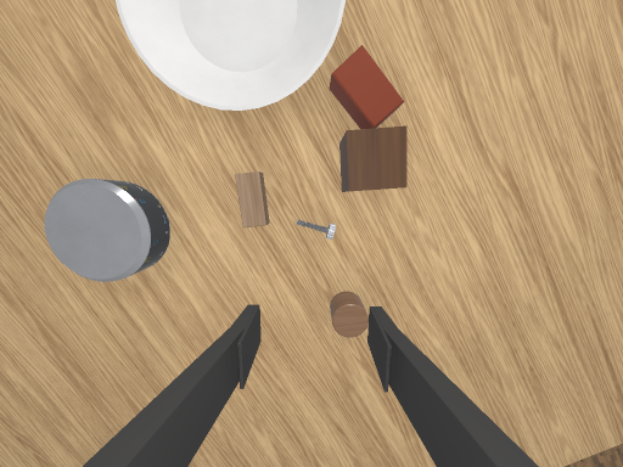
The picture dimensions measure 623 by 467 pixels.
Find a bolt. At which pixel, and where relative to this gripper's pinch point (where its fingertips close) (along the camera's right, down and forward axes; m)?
(320, 228), offset (0.007, -0.054, 0.080)

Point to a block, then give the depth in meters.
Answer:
(252, 198), 0.194 meters

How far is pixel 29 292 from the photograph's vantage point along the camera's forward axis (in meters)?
0.23

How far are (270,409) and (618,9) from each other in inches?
18.79

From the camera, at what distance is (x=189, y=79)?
17.9 centimetres

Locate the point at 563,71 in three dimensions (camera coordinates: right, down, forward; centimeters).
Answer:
(21.1, -13.6, 19.1)

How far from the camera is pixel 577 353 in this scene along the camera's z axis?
23.6 cm

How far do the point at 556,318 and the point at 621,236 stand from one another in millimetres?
95

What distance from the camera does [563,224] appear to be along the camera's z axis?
213 mm

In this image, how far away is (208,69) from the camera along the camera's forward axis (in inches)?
7.35

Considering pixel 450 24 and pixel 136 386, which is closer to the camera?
pixel 450 24

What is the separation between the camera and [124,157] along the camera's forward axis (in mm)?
206

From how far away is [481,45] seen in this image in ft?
0.62

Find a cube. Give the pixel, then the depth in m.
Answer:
[374, 158], 0.164 m

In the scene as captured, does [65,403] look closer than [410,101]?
No

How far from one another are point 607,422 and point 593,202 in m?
0.25

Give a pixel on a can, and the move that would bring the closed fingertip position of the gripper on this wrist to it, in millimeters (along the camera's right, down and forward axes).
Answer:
[106,229], offset (-164, -53, 56)

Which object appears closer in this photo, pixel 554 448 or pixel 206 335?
pixel 206 335

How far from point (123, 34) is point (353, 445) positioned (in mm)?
456

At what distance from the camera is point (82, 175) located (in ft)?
0.68

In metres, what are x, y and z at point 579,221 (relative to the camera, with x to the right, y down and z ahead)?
(0.250, -0.011, 0.213)

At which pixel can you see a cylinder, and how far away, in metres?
(348, 314), 0.199 metres
